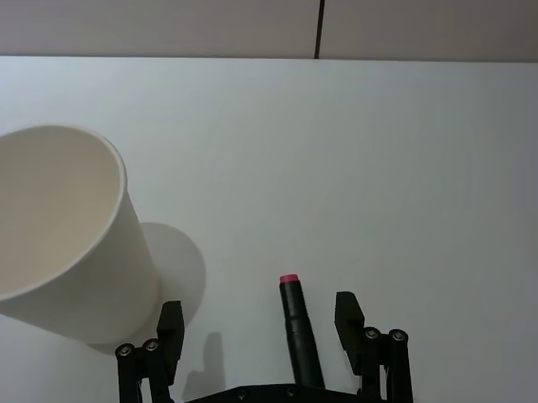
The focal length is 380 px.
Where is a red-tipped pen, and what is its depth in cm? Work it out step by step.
Location: (297, 326)
Endpoints: (286, 335), (311, 329)
Size in the image = √((311 − 286)² + (335 − 329)²) = 26 px
Actual size ≈ 1.5 cm
Distance = focal length × actual size / size in the image = 380 × 1.5 / 26 = 21.9 cm
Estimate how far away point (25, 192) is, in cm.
19.9
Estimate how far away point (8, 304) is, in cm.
13.6
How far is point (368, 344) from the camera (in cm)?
14.1
